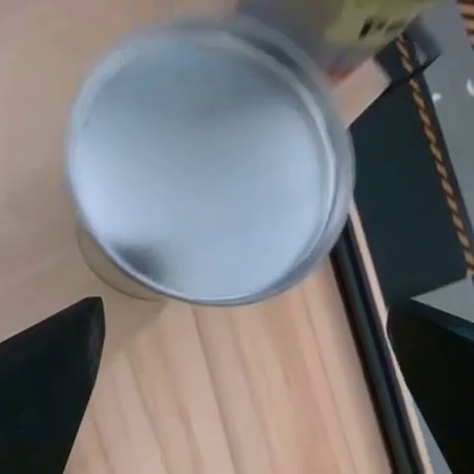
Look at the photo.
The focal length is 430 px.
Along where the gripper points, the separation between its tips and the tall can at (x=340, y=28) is 5 centimetres.
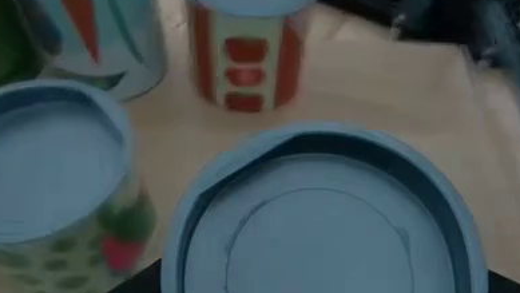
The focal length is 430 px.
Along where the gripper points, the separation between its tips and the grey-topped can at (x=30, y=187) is 3 centimetres.
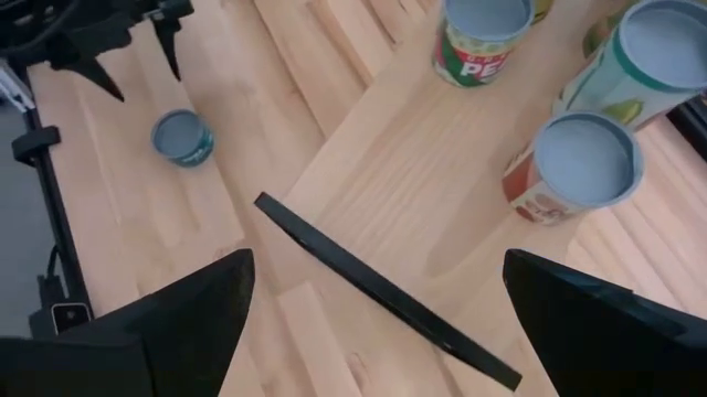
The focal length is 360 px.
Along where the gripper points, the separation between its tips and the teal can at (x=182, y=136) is 34 centimetres.
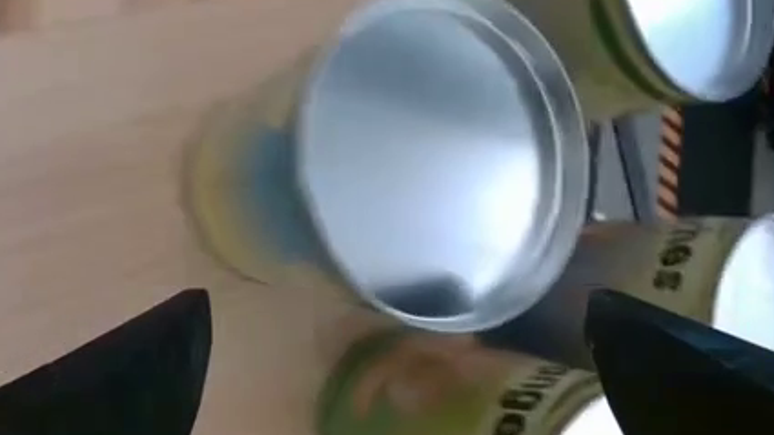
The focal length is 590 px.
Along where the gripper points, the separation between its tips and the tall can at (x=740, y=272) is 5 centimetres.
